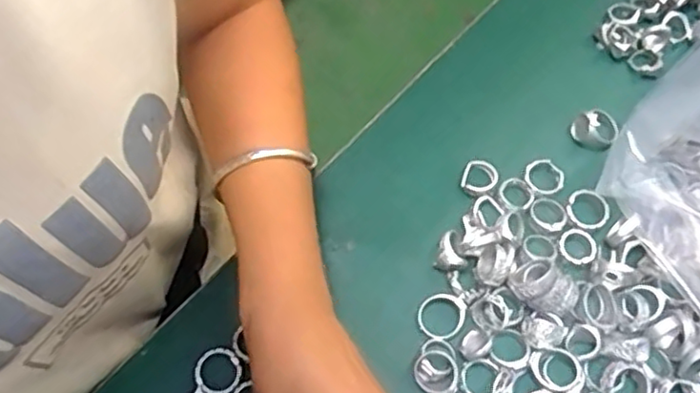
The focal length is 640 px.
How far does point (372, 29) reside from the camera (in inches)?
53.36

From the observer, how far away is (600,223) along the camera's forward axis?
15.60 inches

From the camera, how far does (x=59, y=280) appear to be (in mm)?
239

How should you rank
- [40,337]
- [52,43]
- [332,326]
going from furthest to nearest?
1. [332,326]
2. [40,337]
3. [52,43]

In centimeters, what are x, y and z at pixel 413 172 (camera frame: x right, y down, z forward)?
(4.1, -1.6, 41.4)

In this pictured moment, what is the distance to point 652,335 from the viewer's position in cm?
36.3

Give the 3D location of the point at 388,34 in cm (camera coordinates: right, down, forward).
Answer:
(8.1, -34.0, 135.1)

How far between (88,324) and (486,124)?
0.896ft

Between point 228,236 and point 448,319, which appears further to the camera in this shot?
point 228,236

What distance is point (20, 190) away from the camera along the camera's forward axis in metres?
0.213

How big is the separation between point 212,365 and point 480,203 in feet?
0.612

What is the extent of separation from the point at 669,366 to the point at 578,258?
77 millimetres

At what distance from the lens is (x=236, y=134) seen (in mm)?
360

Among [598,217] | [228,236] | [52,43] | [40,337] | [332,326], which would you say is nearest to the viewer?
[52,43]

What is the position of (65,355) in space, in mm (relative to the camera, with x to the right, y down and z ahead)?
(-129, 72, 291)

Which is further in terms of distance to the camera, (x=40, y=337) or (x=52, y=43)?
(x=40, y=337)

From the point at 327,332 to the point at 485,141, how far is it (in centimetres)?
18.2

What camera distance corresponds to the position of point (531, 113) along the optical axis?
1.429 feet

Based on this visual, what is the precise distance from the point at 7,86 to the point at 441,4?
50.21 inches

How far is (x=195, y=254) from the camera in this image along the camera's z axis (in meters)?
0.442

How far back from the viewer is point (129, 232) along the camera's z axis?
26.0 cm

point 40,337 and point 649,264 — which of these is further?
point 649,264

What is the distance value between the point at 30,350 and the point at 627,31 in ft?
1.369
